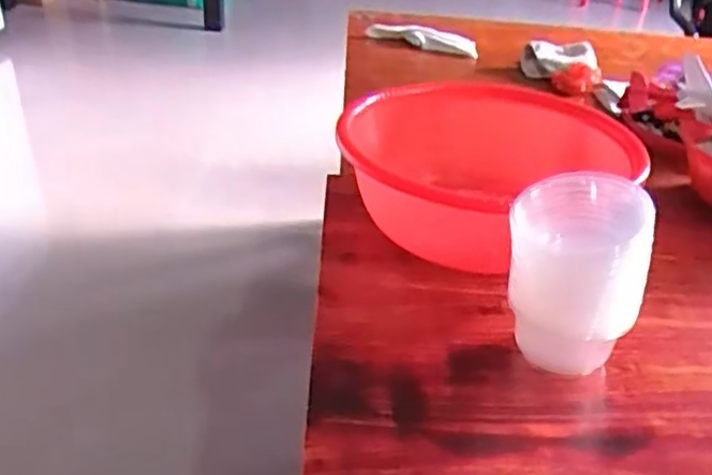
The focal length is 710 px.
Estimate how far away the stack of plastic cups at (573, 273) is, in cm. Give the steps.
Edges: (581, 172), (581, 376)
True span ≈ 18.6 cm
Span in the image = 376 - 172 = 204 px
Distance = focal length · true span / span in the image = 710 · 18.6 / 204 = 64.7 cm
